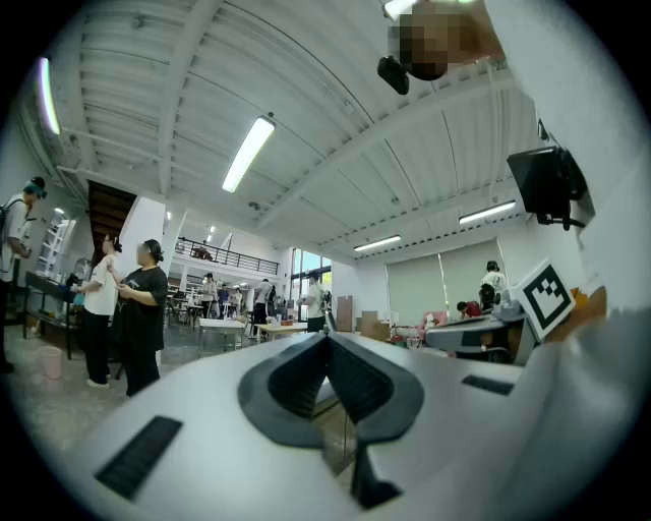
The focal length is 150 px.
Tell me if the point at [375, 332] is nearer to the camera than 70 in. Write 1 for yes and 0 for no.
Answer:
0
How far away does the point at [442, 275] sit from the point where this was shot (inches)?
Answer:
about 141.0 in
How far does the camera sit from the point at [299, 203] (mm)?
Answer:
about 2520 mm
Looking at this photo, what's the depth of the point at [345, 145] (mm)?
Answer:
about 1474 mm
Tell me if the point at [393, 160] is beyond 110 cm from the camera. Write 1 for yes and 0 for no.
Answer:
1
